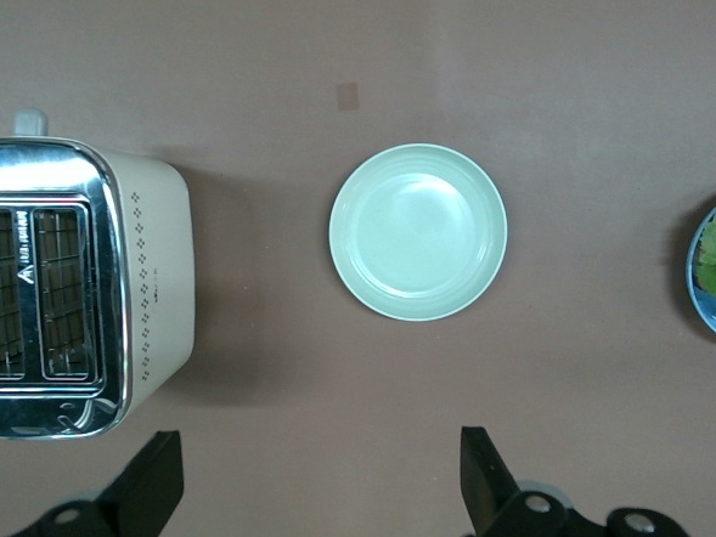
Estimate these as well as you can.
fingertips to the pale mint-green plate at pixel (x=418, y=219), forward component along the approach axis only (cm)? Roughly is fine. 38 centimetres ahead.
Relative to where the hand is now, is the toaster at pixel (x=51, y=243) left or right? That's left.
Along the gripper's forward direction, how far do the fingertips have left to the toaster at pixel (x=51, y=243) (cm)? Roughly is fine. 23 centimetres.
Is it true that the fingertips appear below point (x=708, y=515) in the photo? No.
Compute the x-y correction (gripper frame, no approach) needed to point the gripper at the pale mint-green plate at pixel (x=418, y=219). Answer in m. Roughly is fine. Go 0.08 metres right and 0.08 metres up.
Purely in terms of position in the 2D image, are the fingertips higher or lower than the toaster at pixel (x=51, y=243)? In the 2D image, the fingertips appear lower than the toaster at pixel (x=51, y=243).
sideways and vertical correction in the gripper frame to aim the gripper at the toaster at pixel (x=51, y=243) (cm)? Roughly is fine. Shift 24 centimetres left and 6 centimetres up.
